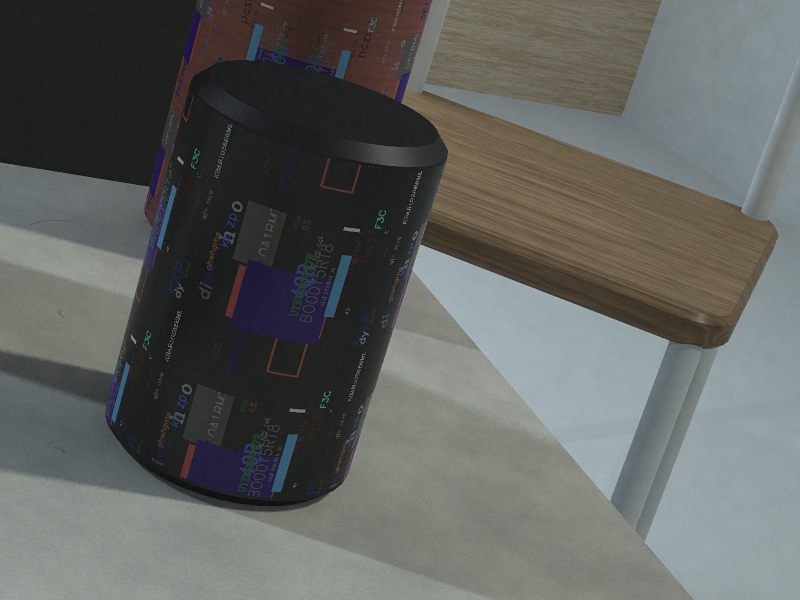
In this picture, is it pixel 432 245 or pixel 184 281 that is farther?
pixel 432 245

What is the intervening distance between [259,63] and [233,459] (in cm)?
11.4

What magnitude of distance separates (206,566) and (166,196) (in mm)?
103

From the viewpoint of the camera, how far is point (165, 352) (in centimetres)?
50.0

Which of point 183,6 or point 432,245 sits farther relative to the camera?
point 432,245

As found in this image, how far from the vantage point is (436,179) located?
50.0 cm

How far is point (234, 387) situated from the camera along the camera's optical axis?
0.495 m

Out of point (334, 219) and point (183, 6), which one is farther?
point (183, 6)

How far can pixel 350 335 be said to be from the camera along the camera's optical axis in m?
0.498

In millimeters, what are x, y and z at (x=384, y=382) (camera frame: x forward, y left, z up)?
(626, 5, -28)

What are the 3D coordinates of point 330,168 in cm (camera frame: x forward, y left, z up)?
(47.4, 1.8, 3.4)

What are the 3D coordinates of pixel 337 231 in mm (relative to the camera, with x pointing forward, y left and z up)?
(481, 16, 18)

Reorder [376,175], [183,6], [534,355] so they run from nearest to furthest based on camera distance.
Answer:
1. [376,175]
2. [183,6]
3. [534,355]

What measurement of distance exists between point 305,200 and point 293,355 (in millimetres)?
44

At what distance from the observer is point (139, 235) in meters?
0.690

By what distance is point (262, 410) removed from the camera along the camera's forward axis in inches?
19.58

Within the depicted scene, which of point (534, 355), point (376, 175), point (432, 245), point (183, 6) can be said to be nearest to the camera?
point (376, 175)

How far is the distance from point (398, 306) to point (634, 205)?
48.74 inches

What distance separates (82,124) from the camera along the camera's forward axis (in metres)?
1.106

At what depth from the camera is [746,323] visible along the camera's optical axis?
309.1 centimetres

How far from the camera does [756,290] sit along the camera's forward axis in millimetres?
3297

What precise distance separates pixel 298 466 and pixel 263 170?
8.7 centimetres

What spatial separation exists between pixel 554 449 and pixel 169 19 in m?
0.563
